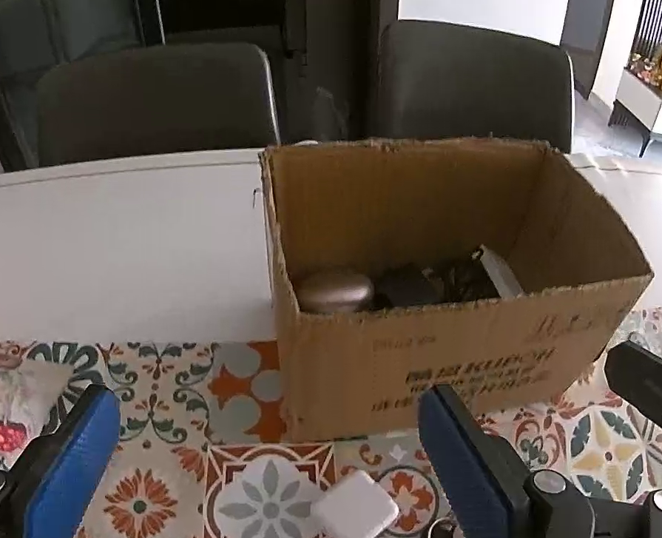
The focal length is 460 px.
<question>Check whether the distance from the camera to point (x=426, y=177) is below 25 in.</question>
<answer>Yes.</answer>
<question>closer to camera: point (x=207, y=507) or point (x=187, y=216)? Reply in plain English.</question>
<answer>Looks like point (x=207, y=507).</answer>
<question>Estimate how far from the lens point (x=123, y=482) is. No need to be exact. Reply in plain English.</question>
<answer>Estimated at 11 in.</answer>
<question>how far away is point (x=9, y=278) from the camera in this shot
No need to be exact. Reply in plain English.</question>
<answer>Estimated at 16 in.</answer>
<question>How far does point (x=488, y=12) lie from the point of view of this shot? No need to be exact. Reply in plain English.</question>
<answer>That's 48 in.</answer>
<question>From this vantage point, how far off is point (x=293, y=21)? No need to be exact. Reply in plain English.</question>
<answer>Estimated at 56 in.</answer>
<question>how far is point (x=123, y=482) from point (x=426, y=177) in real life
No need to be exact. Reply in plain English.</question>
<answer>Roughly 13 in in a straight line.</answer>
